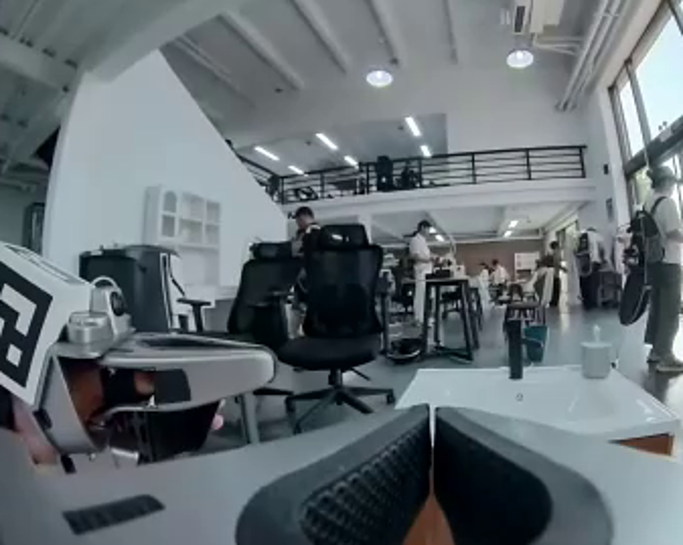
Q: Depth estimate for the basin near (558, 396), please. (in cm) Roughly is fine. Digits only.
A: 66
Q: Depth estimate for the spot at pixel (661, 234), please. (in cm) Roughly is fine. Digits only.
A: 153
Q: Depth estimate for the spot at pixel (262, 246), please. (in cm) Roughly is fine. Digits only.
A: 268
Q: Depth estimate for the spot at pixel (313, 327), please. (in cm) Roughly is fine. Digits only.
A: 218
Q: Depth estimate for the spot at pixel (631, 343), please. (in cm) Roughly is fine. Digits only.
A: 236
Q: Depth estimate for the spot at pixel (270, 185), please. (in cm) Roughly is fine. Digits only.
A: 955
